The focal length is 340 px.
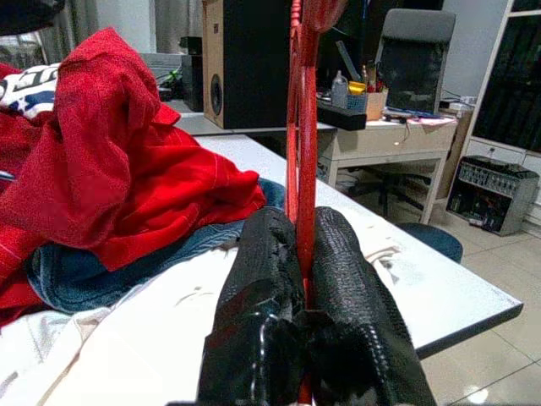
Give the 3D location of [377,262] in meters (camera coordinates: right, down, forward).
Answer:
(0.104, 0.061, 0.334)

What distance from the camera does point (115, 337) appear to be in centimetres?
21.3

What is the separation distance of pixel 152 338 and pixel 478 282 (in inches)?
12.53

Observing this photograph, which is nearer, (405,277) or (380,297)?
(380,297)

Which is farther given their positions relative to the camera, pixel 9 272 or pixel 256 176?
pixel 256 176

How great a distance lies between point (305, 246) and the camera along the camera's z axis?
0.074 meters

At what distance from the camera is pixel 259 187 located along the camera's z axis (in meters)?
0.377

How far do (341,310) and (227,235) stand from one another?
0.239 meters

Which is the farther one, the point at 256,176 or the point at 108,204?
the point at 256,176

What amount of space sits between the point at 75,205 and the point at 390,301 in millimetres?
190

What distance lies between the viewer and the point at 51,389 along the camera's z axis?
188mm

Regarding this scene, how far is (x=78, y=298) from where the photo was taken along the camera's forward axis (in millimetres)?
236

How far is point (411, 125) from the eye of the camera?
3.665 ft

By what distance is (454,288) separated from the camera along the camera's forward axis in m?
0.334

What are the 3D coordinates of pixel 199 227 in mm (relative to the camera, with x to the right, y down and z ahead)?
(-63, 25, 303)

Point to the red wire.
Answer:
(299, 127)

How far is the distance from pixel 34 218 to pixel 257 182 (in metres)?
0.213

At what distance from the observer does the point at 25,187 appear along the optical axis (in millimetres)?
190
